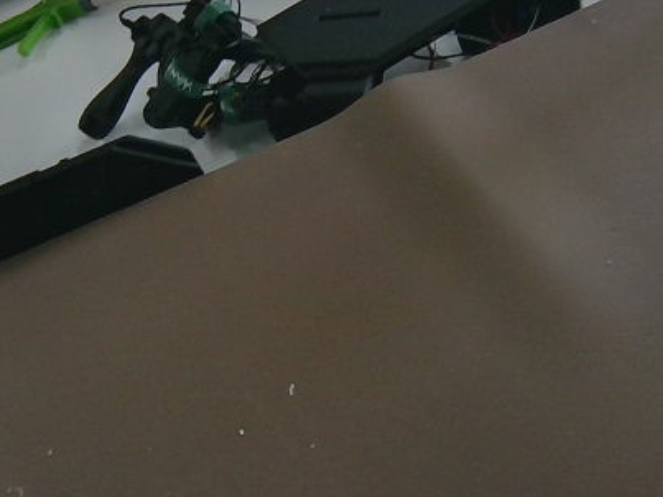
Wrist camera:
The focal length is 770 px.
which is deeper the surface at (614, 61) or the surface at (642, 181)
The surface at (614, 61)
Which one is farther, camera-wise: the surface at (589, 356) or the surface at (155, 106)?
The surface at (155, 106)
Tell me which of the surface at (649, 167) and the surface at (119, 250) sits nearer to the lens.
The surface at (649, 167)
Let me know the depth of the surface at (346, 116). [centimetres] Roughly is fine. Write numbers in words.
Sixty-two centimetres
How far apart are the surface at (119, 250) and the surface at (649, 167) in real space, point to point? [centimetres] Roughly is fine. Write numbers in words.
Thirty-nine centimetres
